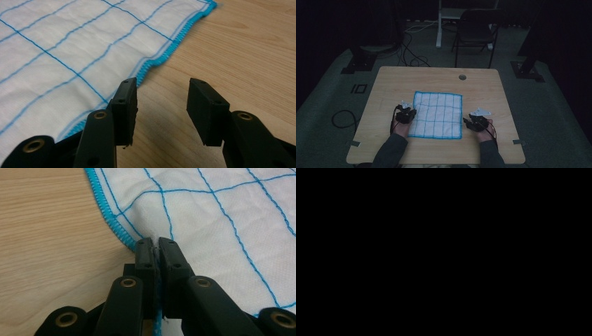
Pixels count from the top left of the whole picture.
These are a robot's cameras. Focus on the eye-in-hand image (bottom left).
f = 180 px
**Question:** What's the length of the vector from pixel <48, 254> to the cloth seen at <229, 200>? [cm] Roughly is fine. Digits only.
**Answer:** 14

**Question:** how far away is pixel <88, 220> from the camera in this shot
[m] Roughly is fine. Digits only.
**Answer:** 0.12

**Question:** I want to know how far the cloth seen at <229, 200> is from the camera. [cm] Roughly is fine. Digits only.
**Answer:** 15

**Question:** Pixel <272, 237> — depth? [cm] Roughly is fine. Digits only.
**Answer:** 14

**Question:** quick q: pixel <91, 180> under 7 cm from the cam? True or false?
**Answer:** False

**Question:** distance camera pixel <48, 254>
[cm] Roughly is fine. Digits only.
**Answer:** 11

